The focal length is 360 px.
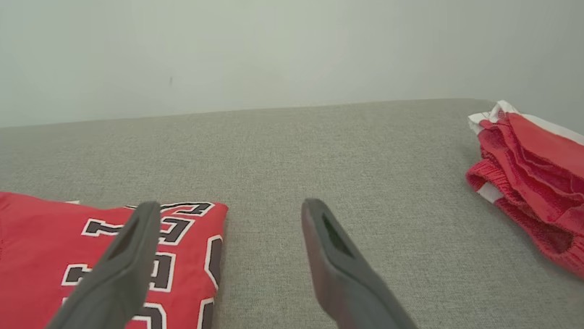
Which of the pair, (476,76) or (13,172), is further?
(476,76)

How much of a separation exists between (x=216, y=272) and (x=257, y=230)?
2.51 inches

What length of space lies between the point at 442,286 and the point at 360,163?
0.142 metres

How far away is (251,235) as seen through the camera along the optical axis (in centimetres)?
26.4

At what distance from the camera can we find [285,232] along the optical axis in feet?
0.877

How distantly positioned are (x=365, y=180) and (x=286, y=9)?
1.200 ft

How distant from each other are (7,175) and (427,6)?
24.21 inches

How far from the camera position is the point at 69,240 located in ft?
0.660

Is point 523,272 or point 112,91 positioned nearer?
point 523,272

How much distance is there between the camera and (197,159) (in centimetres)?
35.5

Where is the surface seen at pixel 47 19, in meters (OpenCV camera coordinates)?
(-0.394, -0.235, 0.547)

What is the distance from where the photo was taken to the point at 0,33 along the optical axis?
548 millimetres

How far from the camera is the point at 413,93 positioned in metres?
0.667

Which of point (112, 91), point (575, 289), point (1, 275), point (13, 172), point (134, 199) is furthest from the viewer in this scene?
point (112, 91)

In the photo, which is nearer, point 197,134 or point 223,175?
point 223,175

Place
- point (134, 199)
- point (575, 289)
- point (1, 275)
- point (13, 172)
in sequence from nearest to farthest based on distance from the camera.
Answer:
point (1, 275)
point (575, 289)
point (134, 199)
point (13, 172)

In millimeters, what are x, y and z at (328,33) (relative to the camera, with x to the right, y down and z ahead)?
(55, -207, 603)

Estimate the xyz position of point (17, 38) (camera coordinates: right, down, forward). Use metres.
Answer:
(-0.456, -0.214, 0.554)

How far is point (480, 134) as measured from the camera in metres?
0.337

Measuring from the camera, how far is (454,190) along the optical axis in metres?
0.317

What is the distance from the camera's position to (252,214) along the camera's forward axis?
0.282 meters

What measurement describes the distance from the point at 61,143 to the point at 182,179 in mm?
189

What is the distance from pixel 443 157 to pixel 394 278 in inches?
6.57
